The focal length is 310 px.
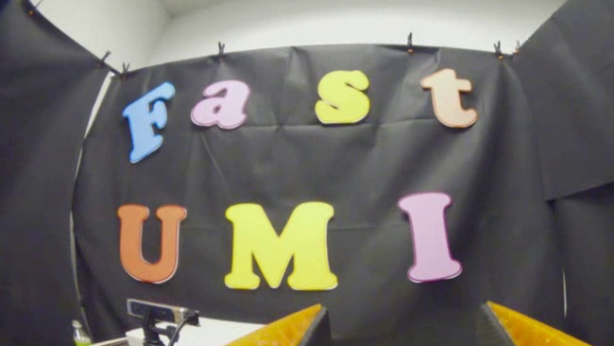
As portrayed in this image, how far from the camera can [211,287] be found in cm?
87.4

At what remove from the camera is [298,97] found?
1.07 metres

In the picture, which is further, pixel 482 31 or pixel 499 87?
pixel 482 31

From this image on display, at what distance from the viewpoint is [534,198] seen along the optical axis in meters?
0.76

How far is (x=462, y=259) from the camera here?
0.77 m

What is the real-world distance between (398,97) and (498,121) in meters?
0.37

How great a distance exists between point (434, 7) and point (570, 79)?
1109 mm

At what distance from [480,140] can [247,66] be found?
3.096ft

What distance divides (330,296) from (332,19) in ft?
4.80

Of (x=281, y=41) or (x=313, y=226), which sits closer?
(x=313, y=226)

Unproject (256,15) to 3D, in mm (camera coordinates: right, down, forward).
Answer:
(-367, -1030, 1551)

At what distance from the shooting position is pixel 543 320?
0.62 meters

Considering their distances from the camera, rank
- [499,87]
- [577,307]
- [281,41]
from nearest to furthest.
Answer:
1. [577,307]
2. [499,87]
3. [281,41]

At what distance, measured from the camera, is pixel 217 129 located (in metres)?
1.06

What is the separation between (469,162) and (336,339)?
2.434ft

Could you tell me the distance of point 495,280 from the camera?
2.381ft

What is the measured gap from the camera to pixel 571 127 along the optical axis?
63.4 centimetres

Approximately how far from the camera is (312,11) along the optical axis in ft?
4.87

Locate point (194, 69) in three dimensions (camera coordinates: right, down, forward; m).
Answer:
(-0.509, -0.488, 1.165)

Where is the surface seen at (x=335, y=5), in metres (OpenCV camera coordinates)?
(0.088, -1.090, 1.496)

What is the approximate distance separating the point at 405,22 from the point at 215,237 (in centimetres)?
144.6

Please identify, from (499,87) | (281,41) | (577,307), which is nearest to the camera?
(577,307)
